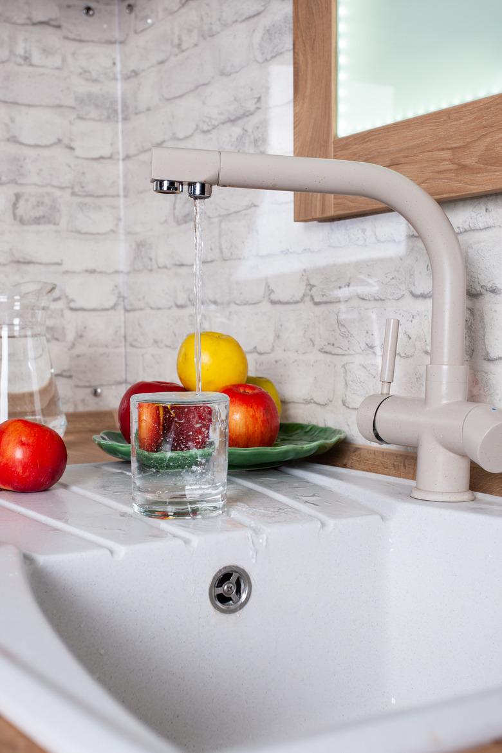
the chrome drain strainer depth (from camera): 1.09 m
3D distance between the green leaf-shaped plate at (237,457) and the faucet neck at (345,185): 0.30 m
farther of the faucet neck at (345,185) and pixel (250,235): pixel (250,235)
farther of pixel (150,83) and the clear drinking glass at (179,454): pixel (150,83)
farther item, the green leaf-shaped plate vs pixel (280,206): pixel (280,206)
point-to-point distance the clear drinking glass at (179,454)–the chrome drain strainer at (230,589): 0.12 m
estimated depth of pixel (445,567): 1.13 m
